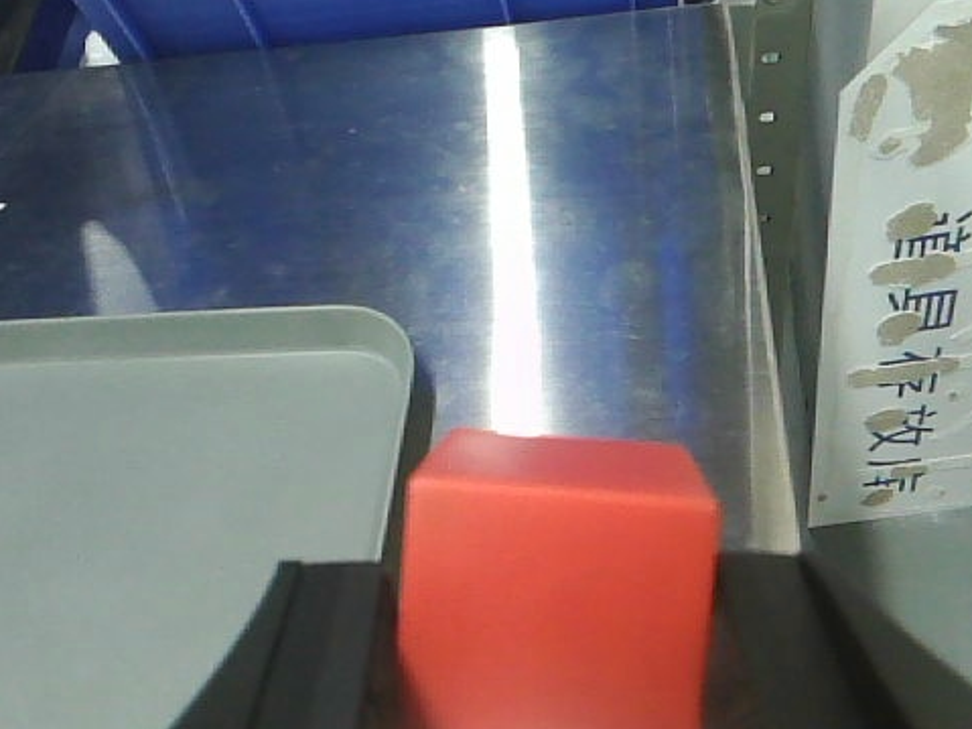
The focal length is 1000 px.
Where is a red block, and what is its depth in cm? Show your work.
Location: (559, 555)
Edge pixels: (402, 597), (709, 626)
Span in pixels = sqrt((709 - 402)^2 + (626 - 597)^2) = 308 px
Real span: about 3.1 cm
Distance = focal length * real span / span in pixels = 1000 * 3.1 / 308 = 10.1 cm
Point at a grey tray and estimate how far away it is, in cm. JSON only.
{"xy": [112, 478], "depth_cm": 36.0}
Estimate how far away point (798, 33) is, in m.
0.668
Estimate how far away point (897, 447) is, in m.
1.077
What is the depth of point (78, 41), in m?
0.670
